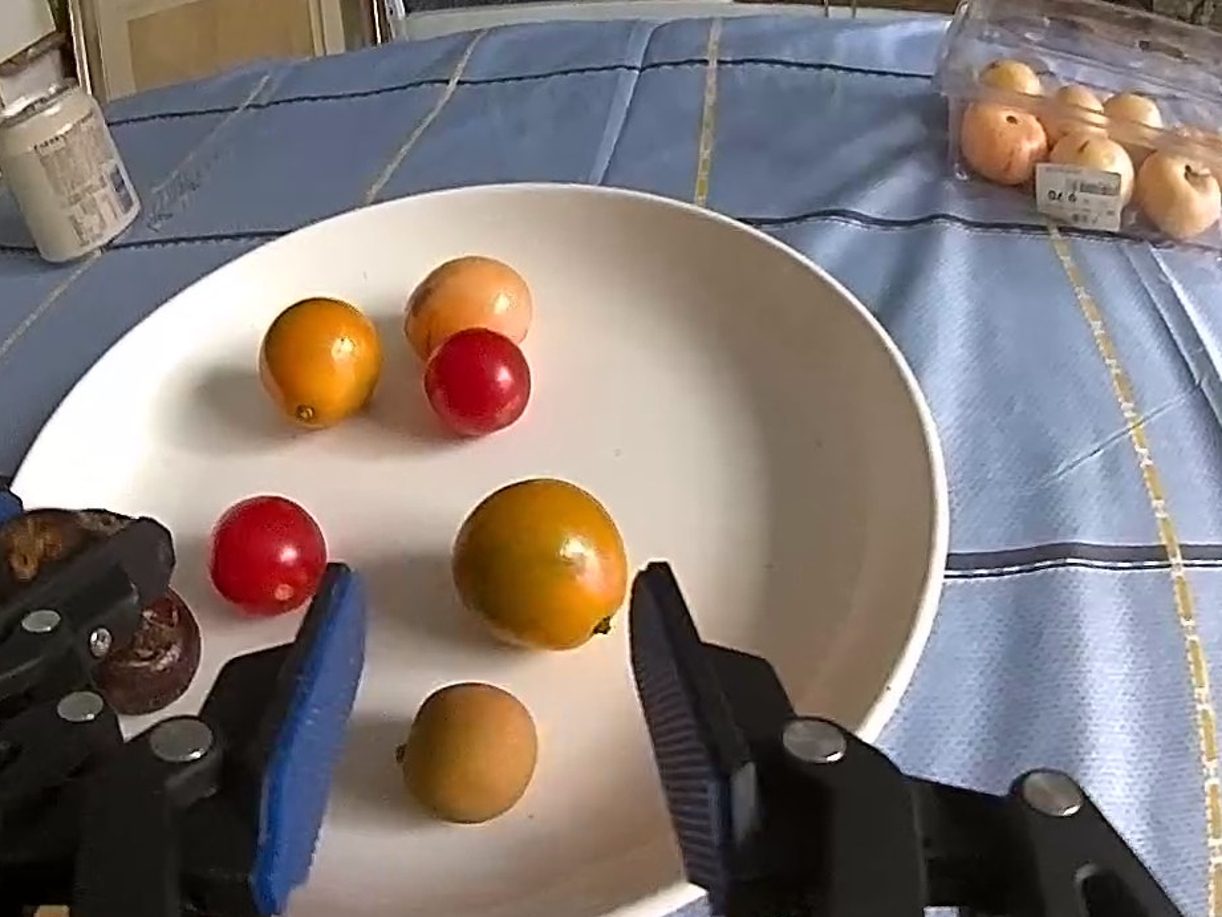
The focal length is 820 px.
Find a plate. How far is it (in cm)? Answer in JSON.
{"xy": [754, 430], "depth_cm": 22.1}
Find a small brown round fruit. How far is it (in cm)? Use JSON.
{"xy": [466, 761], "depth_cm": 14.3}
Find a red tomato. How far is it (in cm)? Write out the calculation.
Pixel: (267, 544)
Endpoints: (267, 495), (267, 613)
Size in pixels = 613 − 495 = 118 px
Physical size ≈ 2.9 cm
Distance = focal length × physical size / size in pixels = 820 × 2.9 / 118 = 20.2 cm
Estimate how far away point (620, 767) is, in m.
0.159
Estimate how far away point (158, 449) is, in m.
0.252
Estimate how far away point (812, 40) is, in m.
0.426
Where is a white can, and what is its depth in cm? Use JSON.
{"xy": [53, 149], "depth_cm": 35.9}
